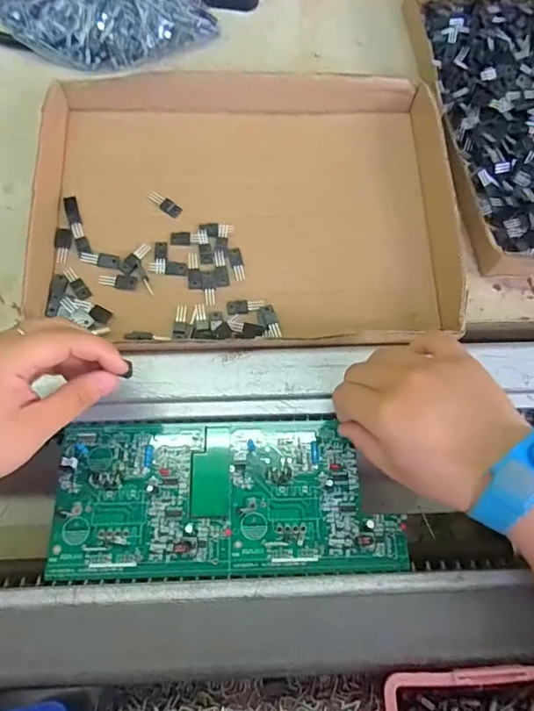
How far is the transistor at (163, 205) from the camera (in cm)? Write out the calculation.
Endpoints: (150, 194), (180, 215)
Physical size ≈ 2.9 cm
Size in pixels = √((180 - 150)² + (215 - 194)²) = 37 px
Focal length ≈ 500 px
Distance from the camera = focal length · physical size / size in pixels = 500 · 2.9 / 37 = 39.2 cm
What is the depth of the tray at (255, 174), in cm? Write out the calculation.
Endpoints: (31, 213), (459, 213)
Physical size ≈ 32.9 cm
Size in pixels = 459 - 31 = 428 px
Distance from the camera = focal length · physical size / size in pixels = 500 · 32.9 / 428 = 38.4 cm
